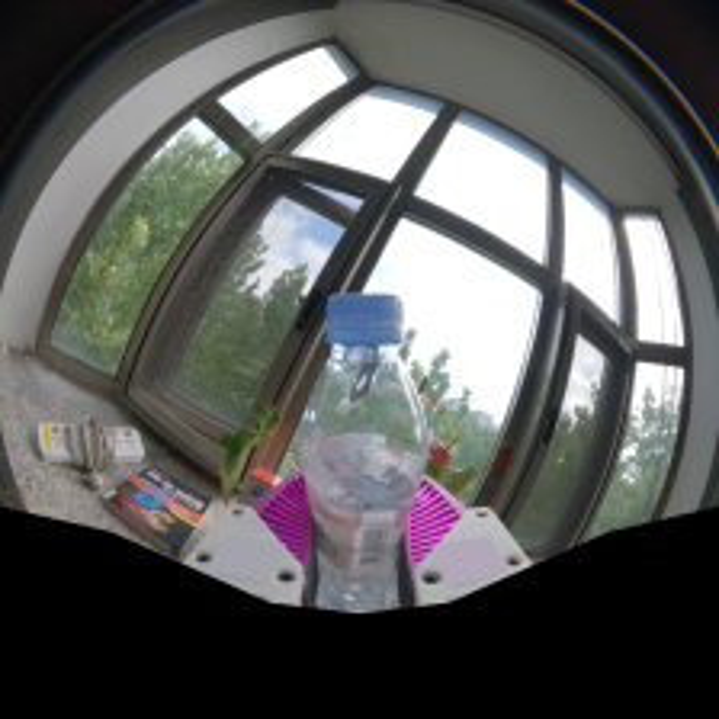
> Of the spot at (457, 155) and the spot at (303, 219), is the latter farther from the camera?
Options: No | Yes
No
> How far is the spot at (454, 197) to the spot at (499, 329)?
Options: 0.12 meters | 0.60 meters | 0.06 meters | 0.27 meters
0.60 meters
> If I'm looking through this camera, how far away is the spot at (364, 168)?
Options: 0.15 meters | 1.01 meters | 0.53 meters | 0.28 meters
1.01 meters
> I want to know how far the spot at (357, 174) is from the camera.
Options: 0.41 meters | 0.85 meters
0.85 meters
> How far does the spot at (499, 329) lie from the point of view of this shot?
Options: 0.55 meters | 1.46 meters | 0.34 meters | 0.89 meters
0.89 meters
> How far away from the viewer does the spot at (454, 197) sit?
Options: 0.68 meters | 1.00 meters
1.00 meters
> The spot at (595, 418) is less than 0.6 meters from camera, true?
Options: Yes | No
No
